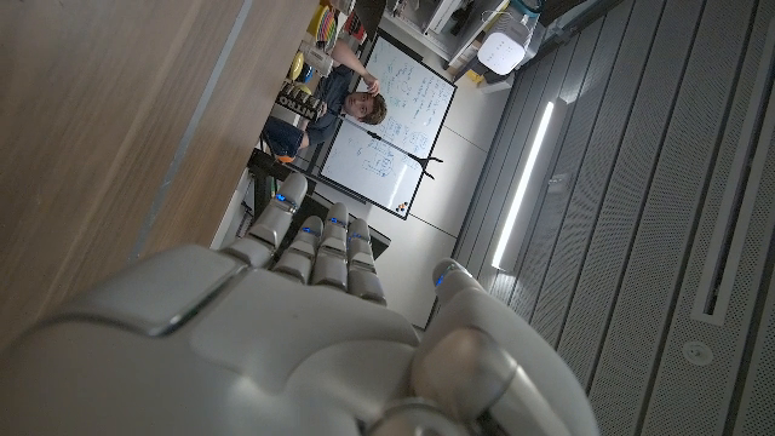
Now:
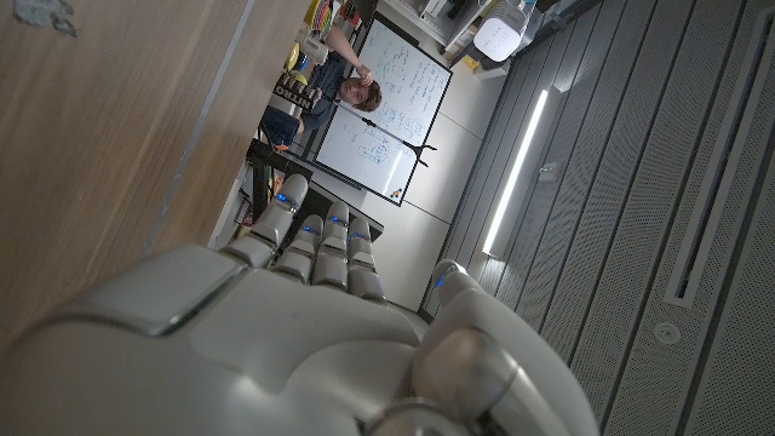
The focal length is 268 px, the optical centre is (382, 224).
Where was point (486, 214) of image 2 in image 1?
[494, 227]
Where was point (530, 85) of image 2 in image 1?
[535, 98]
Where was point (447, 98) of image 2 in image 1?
[452, 112]
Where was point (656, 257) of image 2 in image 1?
[680, 270]
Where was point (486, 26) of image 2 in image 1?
[489, 40]
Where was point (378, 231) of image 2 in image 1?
[384, 245]
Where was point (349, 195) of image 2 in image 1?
[353, 208]
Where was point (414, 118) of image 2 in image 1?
[419, 131]
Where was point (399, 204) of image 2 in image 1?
[404, 217]
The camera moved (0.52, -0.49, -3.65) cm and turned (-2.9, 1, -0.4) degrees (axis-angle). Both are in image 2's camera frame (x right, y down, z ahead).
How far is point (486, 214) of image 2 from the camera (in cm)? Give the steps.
In image 1: (494, 227)
Lens distortion: small
Corrected for the turn = (494, 227) rotated by (2.9, -1, 0.4) degrees = (489, 214)
Parallax in x = 489 - 486 = 3 px, too small to triangulate
Depth by eye ~ 230.7 cm
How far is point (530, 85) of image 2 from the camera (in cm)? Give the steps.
In image 1: (535, 98)
Lens distortion: small, but non-square pixels can throw off triangulation
Depth by eye ~ 238.9 cm
